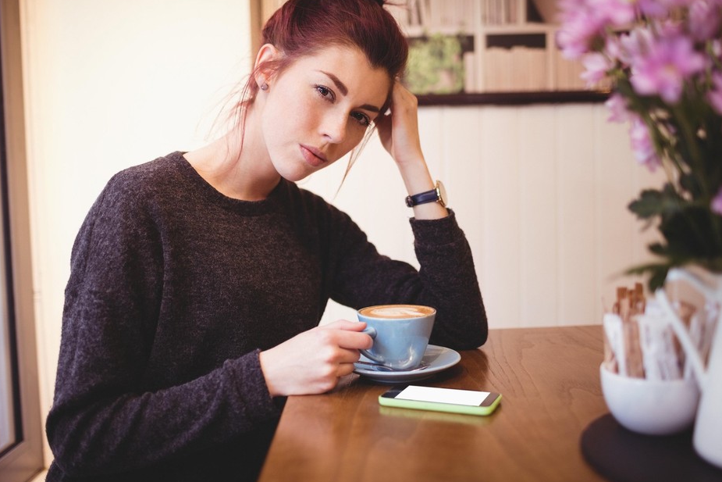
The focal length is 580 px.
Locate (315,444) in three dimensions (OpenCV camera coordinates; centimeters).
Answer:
(-4, 20, 57)

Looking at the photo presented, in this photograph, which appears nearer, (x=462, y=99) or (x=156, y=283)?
(x=156, y=283)

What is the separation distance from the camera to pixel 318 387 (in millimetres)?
739

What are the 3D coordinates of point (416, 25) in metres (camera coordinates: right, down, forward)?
(0.18, -0.71, 1.90)

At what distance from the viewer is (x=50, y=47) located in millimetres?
1772

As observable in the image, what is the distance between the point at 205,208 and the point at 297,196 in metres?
0.28

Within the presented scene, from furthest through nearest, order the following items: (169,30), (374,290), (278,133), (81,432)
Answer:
(169,30), (374,290), (278,133), (81,432)

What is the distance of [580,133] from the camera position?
1910 millimetres

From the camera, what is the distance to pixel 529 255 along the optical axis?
77.0 inches

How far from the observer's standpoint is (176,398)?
30.1 inches

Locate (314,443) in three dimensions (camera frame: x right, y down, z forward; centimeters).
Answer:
(-5, 20, 57)

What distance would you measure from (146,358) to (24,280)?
1098 millimetres

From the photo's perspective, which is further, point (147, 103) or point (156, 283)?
point (147, 103)

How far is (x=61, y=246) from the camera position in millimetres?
1820

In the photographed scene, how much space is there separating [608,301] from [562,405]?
4.25ft

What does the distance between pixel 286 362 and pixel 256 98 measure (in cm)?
60

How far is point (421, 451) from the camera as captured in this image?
54 cm

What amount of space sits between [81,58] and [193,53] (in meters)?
0.34

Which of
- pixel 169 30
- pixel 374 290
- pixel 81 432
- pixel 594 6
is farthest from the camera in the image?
pixel 169 30

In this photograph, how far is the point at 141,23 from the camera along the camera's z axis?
1.77 m

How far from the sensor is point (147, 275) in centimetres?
88

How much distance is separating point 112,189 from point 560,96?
1472mm

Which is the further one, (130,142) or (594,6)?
(130,142)
